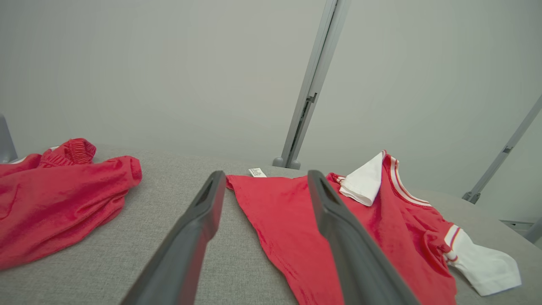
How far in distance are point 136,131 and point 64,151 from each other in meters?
0.467

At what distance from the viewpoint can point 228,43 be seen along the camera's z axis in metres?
0.622

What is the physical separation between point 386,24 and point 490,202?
1.123 meters

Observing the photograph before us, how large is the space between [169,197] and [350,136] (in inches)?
27.40

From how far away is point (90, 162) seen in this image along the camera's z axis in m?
0.320

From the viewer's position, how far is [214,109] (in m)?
0.702

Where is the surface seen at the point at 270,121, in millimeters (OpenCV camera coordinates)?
(1, -92, 745)

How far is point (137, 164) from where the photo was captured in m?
0.277

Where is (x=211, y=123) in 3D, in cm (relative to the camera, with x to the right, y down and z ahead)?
(-20.3, -8.0, 72.2)

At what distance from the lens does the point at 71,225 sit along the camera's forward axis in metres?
0.191

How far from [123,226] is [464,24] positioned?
3.457ft

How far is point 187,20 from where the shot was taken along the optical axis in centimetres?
58.2

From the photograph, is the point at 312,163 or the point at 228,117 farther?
the point at 312,163

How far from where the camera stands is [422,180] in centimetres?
94.7

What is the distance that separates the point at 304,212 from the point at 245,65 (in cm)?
50.8

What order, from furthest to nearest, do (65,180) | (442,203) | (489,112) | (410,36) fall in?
1. (489,112)
2. (410,36)
3. (442,203)
4. (65,180)

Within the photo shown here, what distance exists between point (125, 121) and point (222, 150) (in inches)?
13.00

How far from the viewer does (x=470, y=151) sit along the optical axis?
0.901 meters

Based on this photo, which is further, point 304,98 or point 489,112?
point 489,112

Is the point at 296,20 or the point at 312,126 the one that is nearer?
the point at 296,20

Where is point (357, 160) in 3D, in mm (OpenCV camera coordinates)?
(357, 56, 859)

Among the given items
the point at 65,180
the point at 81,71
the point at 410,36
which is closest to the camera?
the point at 65,180

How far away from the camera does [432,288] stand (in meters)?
0.231
